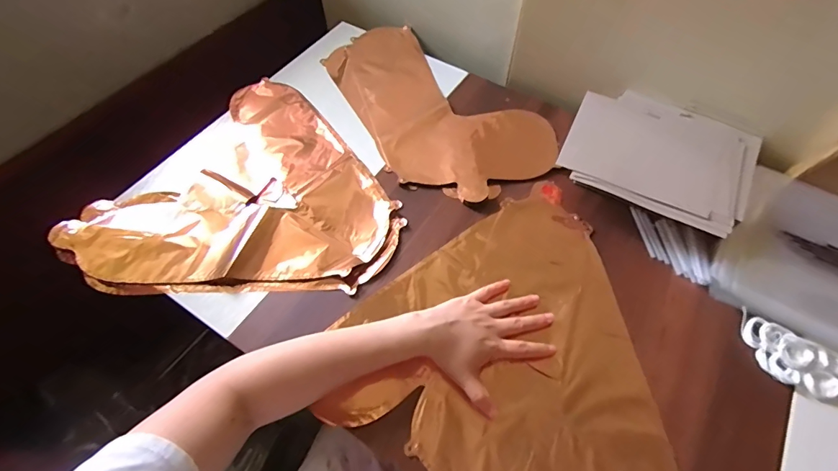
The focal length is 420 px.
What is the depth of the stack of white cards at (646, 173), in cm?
57.4
